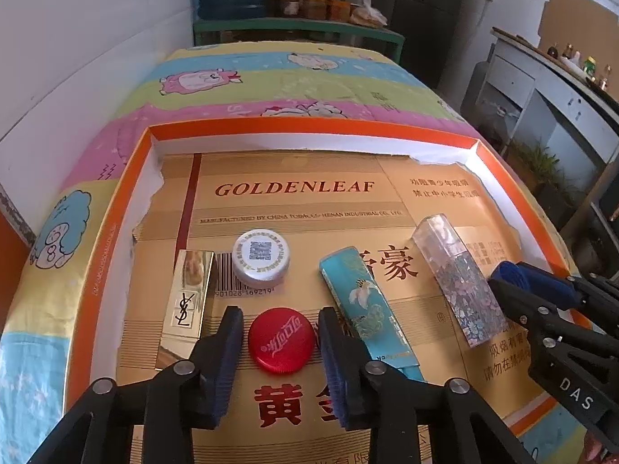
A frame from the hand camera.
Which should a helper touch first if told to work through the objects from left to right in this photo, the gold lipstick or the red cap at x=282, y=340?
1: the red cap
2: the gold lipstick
2
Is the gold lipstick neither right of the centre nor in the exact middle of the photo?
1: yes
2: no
1
